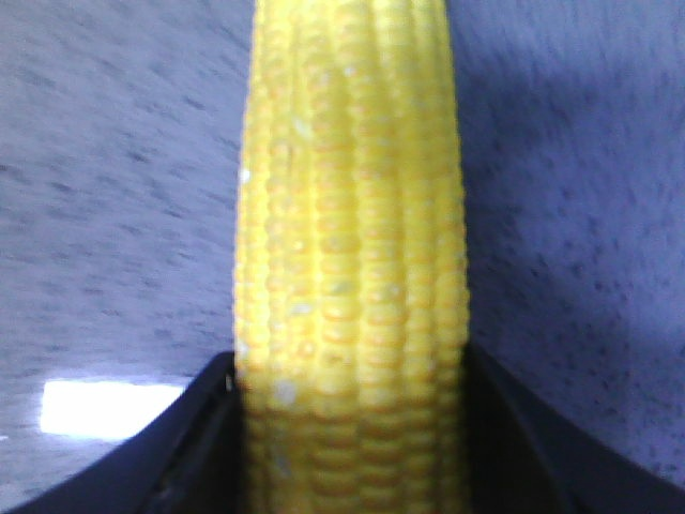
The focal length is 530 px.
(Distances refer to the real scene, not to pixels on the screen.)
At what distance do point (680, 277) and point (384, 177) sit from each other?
0.130 metres

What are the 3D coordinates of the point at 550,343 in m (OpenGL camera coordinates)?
(0.067, -0.031, -0.167)

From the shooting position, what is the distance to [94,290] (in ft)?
0.563

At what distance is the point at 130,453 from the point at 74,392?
11.4 centimetres

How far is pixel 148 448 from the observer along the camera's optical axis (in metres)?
0.073

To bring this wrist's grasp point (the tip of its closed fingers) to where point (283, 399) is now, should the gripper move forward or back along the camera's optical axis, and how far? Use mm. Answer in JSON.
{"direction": "back", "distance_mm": 30}

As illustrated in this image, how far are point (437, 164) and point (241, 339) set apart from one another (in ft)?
0.157

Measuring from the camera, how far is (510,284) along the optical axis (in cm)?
16.9

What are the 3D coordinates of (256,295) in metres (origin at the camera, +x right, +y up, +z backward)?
(-0.015, -0.009, -0.093)

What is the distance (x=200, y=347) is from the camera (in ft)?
0.556

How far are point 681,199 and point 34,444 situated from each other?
0.220m

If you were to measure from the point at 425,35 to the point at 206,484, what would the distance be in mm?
83

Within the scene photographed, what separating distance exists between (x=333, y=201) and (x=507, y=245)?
0.326 feet

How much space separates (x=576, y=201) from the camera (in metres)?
0.171

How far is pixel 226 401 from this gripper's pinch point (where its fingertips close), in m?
0.034

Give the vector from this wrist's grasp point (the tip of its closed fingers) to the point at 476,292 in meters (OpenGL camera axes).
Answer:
(0.041, 0.017, -0.051)

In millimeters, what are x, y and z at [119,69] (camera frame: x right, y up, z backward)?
(-73, 59, -178)

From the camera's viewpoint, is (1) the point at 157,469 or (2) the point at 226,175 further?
(2) the point at 226,175

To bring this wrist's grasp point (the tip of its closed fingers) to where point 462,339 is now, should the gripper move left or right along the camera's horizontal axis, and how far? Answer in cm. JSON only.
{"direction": "right", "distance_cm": 2.0}

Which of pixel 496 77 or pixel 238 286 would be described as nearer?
pixel 238 286

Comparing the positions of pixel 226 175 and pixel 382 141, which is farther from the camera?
pixel 226 175

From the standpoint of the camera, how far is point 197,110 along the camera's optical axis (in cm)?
17.6

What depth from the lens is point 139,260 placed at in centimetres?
17.2

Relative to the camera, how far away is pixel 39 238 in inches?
6.82

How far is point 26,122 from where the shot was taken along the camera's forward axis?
0.177m

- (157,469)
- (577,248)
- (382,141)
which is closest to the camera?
(157,469)

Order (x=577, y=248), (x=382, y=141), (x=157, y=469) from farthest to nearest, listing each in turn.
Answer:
(x=577, y=248) → (x=382, y=141) → (x=157, y=469)
